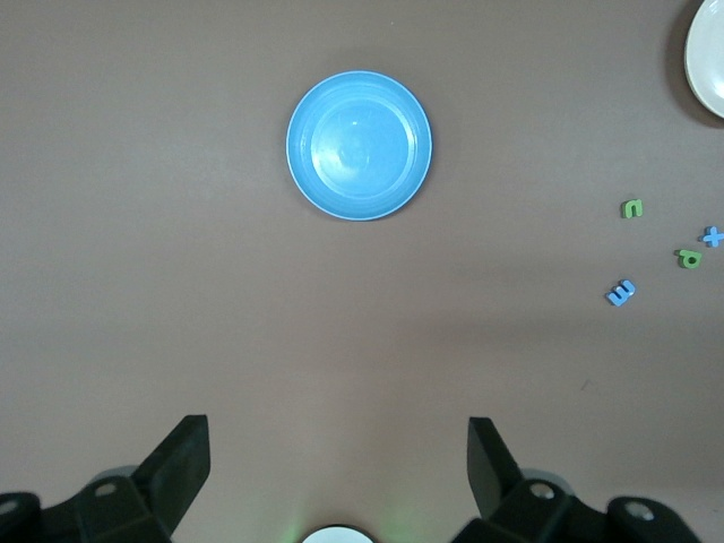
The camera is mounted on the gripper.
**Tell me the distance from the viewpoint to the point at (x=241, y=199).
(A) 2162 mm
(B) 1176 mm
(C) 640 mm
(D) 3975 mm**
(C)

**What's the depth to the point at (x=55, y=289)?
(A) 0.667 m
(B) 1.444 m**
(A)

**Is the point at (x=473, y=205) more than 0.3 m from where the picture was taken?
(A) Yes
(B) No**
(A)

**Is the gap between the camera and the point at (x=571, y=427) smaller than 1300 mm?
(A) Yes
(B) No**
(A)

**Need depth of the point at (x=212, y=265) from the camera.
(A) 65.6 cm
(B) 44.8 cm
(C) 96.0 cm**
(A)

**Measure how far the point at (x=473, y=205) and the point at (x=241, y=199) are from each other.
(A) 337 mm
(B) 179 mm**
(A)

